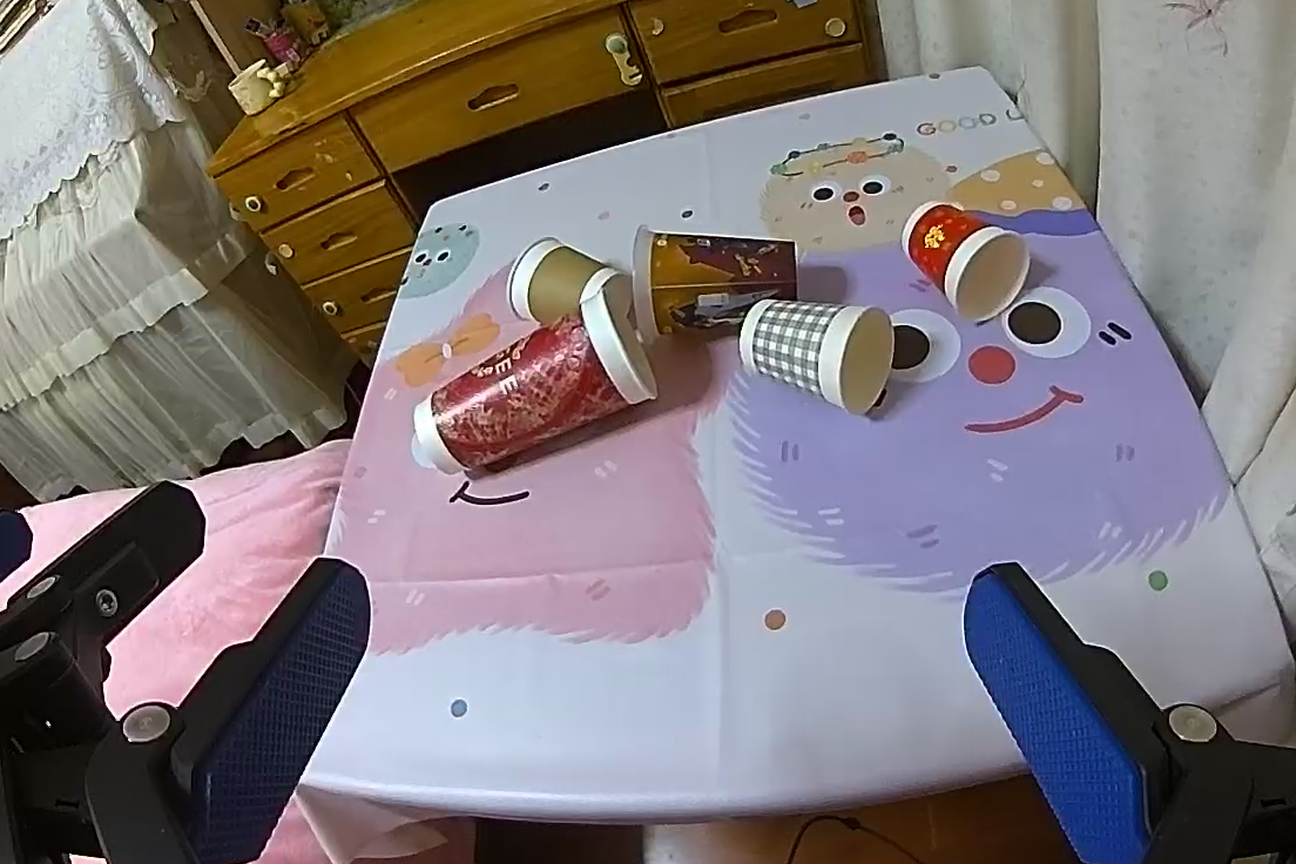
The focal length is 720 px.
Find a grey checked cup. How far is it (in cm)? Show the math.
Location: (814, 349)
Endpoints: (750, 311), (891, 373)
Apparent size = √((891 − 750)² + (373 − 311)²) = 154 px
True size ≈ 12.5 cm
Depth = focal length × true size ÷ apparent size = 720 × 12.5 ÷ 154 = 58.4 cm
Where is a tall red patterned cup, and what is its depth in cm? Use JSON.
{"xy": [534, 396], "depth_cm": 58.7}
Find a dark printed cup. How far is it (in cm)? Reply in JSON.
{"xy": [716, 278], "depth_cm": 62.9}
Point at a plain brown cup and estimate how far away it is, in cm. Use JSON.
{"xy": [555, 278], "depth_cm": 67.9}
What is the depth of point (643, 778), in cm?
42.6
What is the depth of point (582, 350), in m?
0.577
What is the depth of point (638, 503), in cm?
57.3
